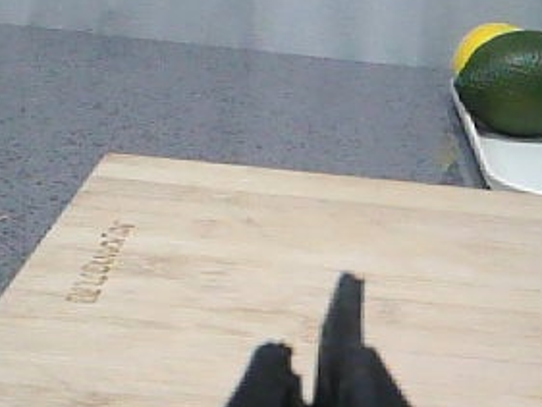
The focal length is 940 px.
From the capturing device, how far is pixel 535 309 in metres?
0.335

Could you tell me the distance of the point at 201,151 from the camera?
524 mm

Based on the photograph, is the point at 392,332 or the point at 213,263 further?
the point at 213,263

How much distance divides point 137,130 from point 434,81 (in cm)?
28.0

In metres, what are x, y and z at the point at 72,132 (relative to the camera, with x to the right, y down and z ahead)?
(-0.111, -0.040, 0.539)

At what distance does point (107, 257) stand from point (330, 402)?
0.245m

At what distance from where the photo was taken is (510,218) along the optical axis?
16.43 inches

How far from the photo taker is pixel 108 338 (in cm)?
29.3

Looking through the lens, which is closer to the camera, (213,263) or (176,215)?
(213,263)

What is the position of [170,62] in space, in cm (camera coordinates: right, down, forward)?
(-7.5, -10.5, 71.1)

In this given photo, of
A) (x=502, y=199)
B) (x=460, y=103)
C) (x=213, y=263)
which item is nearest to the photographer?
(x=213, y=263)

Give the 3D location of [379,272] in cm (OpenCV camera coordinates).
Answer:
(4.1, 2.6, 35.3)

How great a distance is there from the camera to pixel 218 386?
0.894ft

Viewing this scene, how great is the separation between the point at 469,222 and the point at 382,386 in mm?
313

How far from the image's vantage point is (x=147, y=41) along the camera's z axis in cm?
77.5

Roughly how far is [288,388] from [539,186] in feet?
1.383

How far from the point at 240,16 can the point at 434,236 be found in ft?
1.392

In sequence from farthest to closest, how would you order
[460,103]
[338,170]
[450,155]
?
[460,103]
[450,155]
[338,170]

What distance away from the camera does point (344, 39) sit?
776 mm

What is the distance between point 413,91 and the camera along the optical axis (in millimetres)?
695

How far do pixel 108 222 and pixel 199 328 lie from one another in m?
0.090

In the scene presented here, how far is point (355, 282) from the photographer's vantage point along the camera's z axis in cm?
14.8

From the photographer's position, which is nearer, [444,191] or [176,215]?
[176,215]
